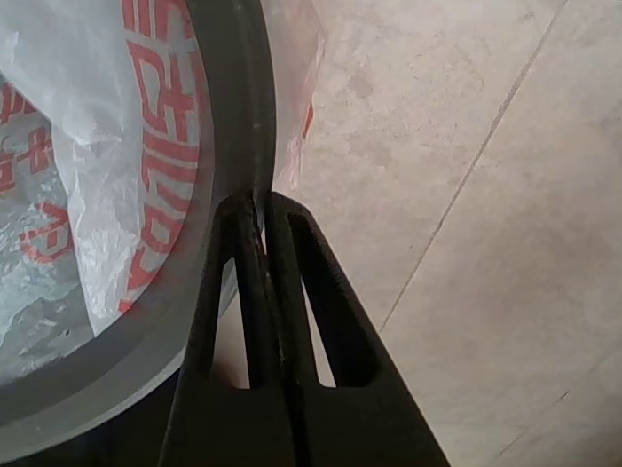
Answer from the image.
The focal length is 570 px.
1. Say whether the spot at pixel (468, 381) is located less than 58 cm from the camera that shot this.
no
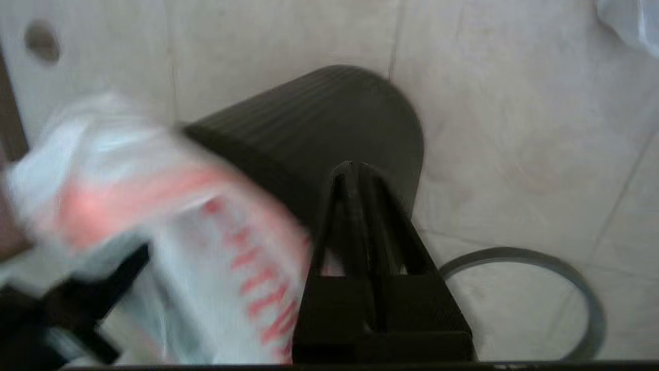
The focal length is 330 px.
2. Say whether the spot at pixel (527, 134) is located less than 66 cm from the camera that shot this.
yes
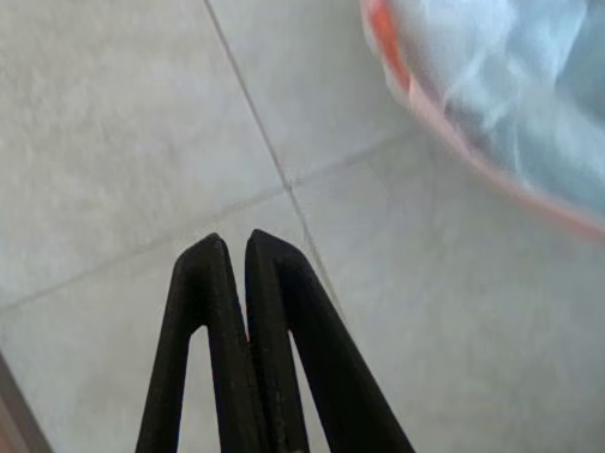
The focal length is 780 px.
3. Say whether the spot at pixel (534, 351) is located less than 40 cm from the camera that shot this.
no
